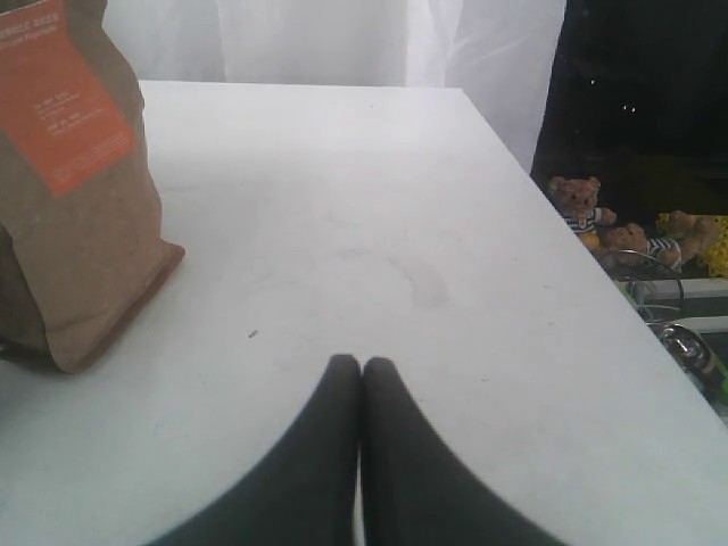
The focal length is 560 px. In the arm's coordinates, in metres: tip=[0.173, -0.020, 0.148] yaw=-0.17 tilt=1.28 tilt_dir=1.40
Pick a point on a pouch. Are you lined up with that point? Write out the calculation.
Pouch: pixel (68, 171)
Going straight down, the gripper lands: below the picture
Error right in the picture ≈ -0.147 m
Error up in the picture ≈ 0.176 m
Picture right, in the arm's axes = (cos(yaw), sin(yaw)) = (cos(-0.17), sin(-0.17)) = (0.986, -0.169)
Picture up, in the arm's axes = (-sin(yaw), cos(yaw)) = (0.169, 0.986)
Move = error right * picture right + error up * picture up = -0.147 * (0.986, -0.169) + 0.176 * (0.169, 0.986) = (-0.115, 0.198) m
Goal = tip + move = (0.173, -0.020) + (-0.115, 0.198) = (0.058, 0.178) m
Length of the move = sqrt((-0.115)^2 + 0.198^2) = 0.229 m
Lined up (within 0.02 m)? 0.229 >= 0.02, so no
